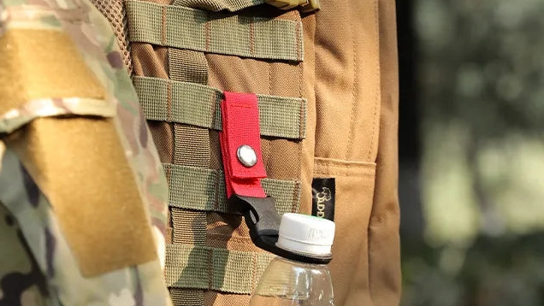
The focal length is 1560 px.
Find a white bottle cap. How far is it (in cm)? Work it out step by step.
Location: (306, 234)
Edge pixels: (278, 230), (333, 239)
Size in the image = √((333 - 278)² + (239 - 230)²) = 56 px
Actual size ≈ 3.1 cm
Distance = focal length × actual size / size in the image = 1560 × 3.1 / 56 = 86.4 cm
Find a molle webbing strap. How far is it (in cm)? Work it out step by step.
Location: (215, 31)
Edge pixels: (129, 19), (302, 44)
Size in the image = √((302 - 129)² + (44 - 19)²) = 175 px
Actual size ≈ 10.3 cm
Distance = focal length × actual size / size in the image = 1560 × 10.3 / 175 = 91.8 cm
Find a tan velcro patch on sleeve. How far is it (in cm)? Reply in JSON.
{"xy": [23, 73], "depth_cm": 74.7}
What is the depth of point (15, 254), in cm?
74.7
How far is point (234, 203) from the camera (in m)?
0.925
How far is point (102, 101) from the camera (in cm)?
76.5
